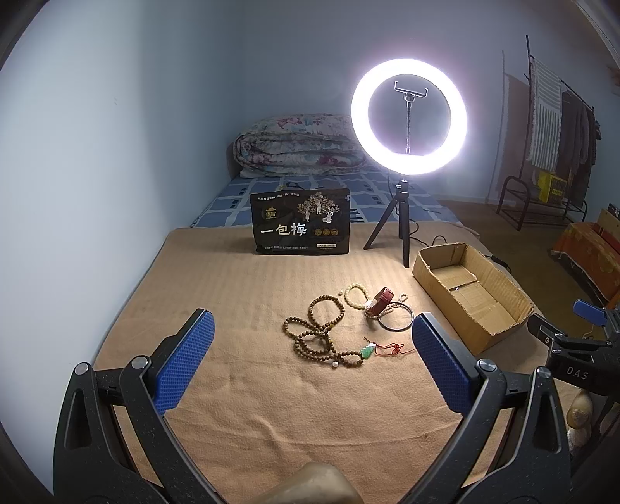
What distance separates the tripod at (405, 229) from the red strap watch at (382, 301)? In centimetres, please. Format: JSON -> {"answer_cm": 22.8}
Checking: how far is the black snack bag at (300, 221) from my camera right now? In centimetres, please. Format: JSON -> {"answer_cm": 57.0}
How far does the point at (181, 78) sit from the folded quilt at (298, 145)? In centimetres, please. Format: JSON -> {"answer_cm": 68.7}
Does the camera see the red strap watch at (382, 301) from a shorter distance than the tan blanket at (252, 406)? Format: JSON -> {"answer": false}
distance from camera to the folded quilt at (298, 145)? In centimetres, please. Format: JSON -> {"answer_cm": 115.2}
